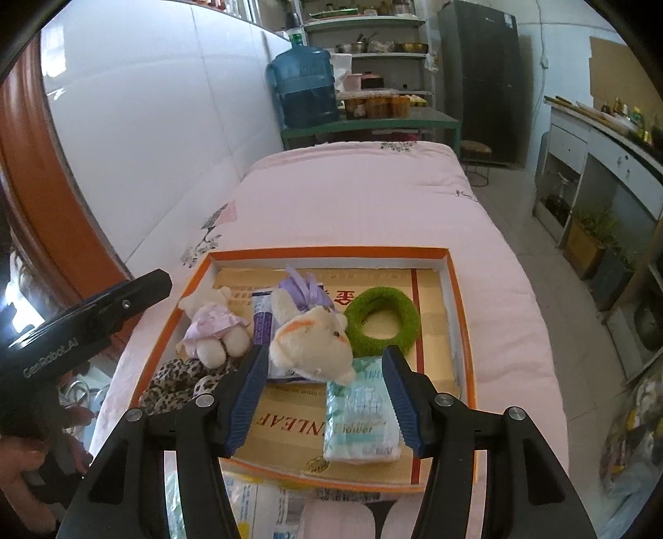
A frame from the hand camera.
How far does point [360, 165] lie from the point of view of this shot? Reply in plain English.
Around 51.9 centimeters.
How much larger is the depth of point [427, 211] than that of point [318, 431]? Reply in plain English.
19.0 centimeters farther.
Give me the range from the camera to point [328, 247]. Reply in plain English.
Approximately 28.1 centimeters.
